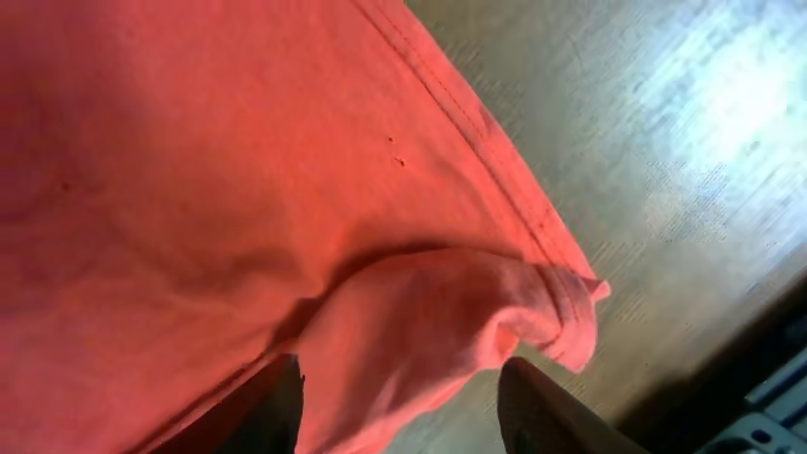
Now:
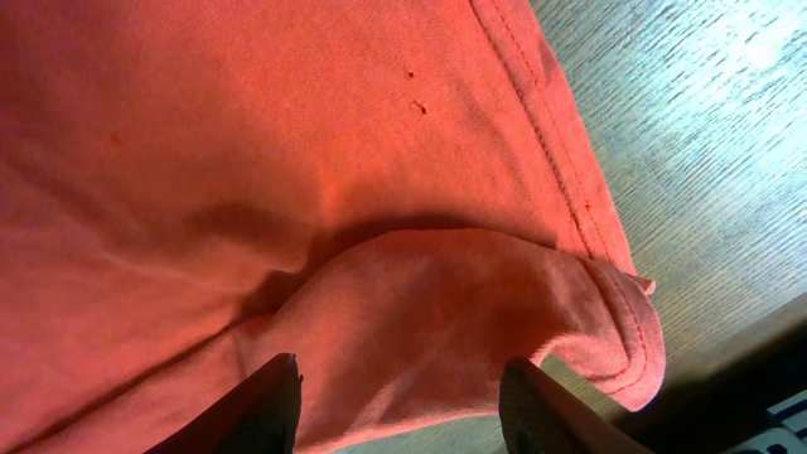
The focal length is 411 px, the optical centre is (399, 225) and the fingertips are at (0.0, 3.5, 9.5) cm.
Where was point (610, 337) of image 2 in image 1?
[547, 311]
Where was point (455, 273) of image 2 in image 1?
[432, 280]
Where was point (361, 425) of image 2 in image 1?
[374, 417]
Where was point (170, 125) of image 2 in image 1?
[221, 192]
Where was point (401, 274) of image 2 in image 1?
[393, 288]
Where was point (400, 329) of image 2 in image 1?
[395, 331]
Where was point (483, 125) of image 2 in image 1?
[448, 171]
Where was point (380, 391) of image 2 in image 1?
[385, 385]
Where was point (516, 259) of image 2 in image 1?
[479, 265]
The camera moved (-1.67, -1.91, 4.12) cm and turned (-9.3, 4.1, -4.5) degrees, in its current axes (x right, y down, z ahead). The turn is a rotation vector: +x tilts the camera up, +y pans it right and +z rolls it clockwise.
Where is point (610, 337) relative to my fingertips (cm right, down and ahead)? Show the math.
Match in image 1: (547, 311)
Lens distortion: small
Without the rotation = (547, 311) rotated by (9.3, -4.1, 4.5) degrees = (507, 252)
Shift in x = 507 − 610 = -103 px
Pixels from centre = 507 − 399 = 108 px
Depth = (focal length × move right − pixels from centre × move ahead) ÷ shift = (411 × (-1.67) − 108 × 4.12) ÷ (-103) = (-686.37 − 444.96) ÷ (-103) = -1131.33 ÷ (-103) = 11.0 cm
Right of the camera = (x − centre x) × depth ÷ focal length = (610 − 399) × 11.0 ÷ 411 = 5.6 cm
Down from the camera = (y − centre y) × depth ÷ focal length = (337 − 225) × 11.0 ÷ 411 = 3.0 cm
From the fingertips = (right, down, depth) − fingertips = (5.6, 3.0, 11.0) − (0.0, 3.5, 9.5) = (5.6, -0.5, 1.5) cm
Between the fingers? no
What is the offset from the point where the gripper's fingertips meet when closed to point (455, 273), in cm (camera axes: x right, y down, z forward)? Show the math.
Match in image 1: (432, 280)
Lens distortion: small
Without the rotation = (432, 280) rotated by (9.3, -4.1, 4.5) degrees = (401, 214)
Shift in y = 214 − 273 = -59 px
Pixels from centre = 214 − 225 = -11 px
Depth = (focal length × move down − pixels from centre × move ahead) ÷ shift = (411 × (-1.91) − (-11) × 4.12) ÷ (-59) = (-785.01 − (-45.32)) ÷ (-59) = -739.69 ÷ (-59) = 12.5 cm
Right of the camera = (x − centre x) × depth ÷ focal length = (455 − 399) × 12.5 ÷ 411 = 1.7 cm
Down from the camera = (y − centre y) × depth ÷ focal length = (273 − 225) × 12.5 ÷ 411 = 1.5 cm
From the fingertips = (right, down, depth) − fingertips = (1.7, 1.5, 12.5) − (0.0, 3.5, 9.5) = (1.7, -2.0, 3.0) cm
Between the fingers? no
